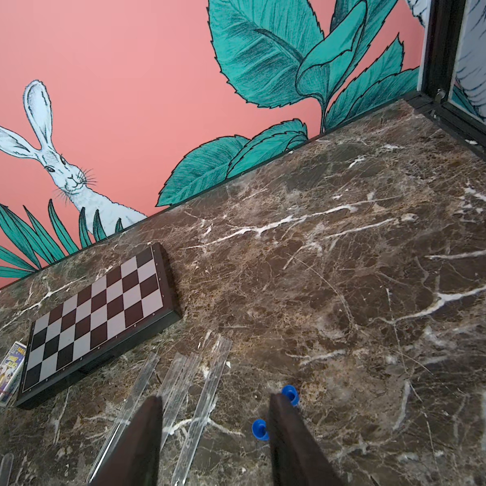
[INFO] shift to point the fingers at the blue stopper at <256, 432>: 0.04 m right; 0.18 m down.
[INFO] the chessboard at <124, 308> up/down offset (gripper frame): 0.18 m down.
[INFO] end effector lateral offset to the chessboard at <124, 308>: 0.14 m left.
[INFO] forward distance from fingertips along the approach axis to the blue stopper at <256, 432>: 0.10 m.
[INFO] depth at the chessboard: 0.42 m.
